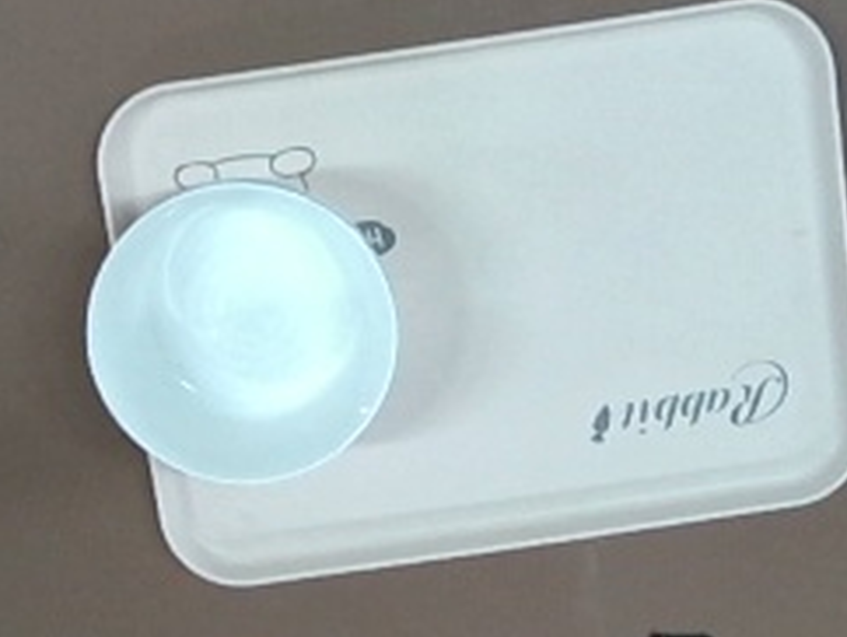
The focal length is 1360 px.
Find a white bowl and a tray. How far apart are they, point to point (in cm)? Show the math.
White bowl: pixel (243, 309), depth ≈ 56.0 cm
Tray: pixel (600, 208), depth ≈ 56.9 cm
Difference in the image plane ≈ 15.4 cm
Depth difference = 56.9 − 56.0 = 0.9 cm
Straight-line distance = √(difference in the image plane² + depth difference²) = √(15.4² + 0.9²) = 15.4 cm
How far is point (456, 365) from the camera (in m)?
0.58
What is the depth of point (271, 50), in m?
0.56
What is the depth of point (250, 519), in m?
0.59
